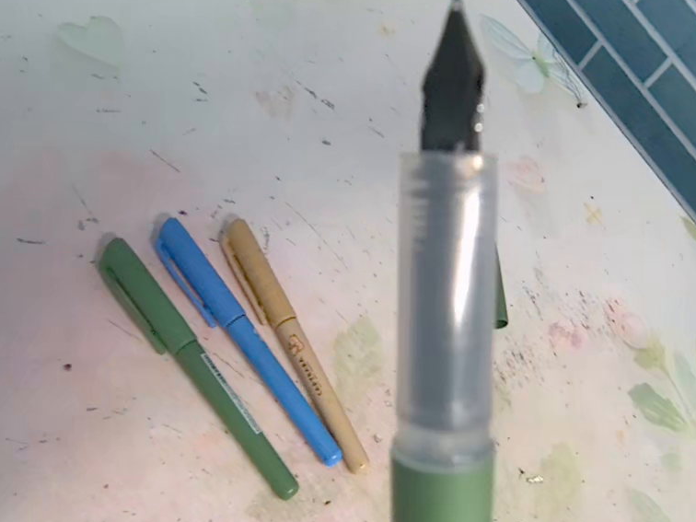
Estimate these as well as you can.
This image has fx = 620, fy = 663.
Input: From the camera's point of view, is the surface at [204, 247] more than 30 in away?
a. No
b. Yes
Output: a
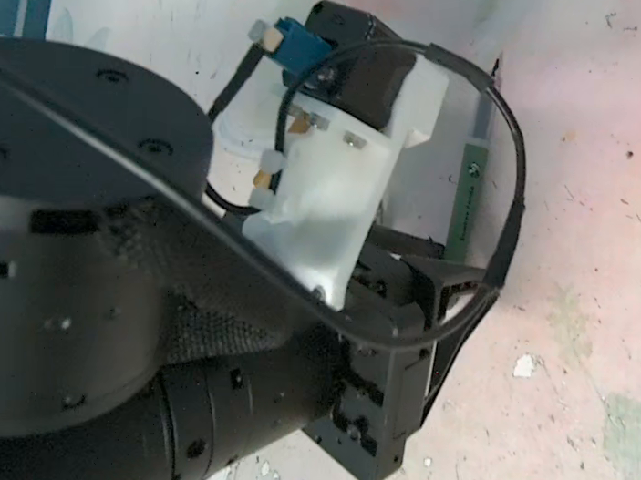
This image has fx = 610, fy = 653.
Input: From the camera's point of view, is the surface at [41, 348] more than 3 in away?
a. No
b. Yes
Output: b
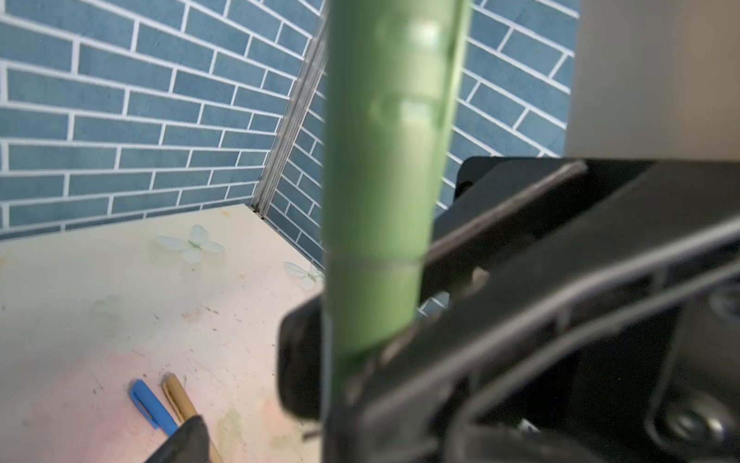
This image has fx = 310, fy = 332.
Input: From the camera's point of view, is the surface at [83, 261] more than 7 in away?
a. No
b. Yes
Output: b
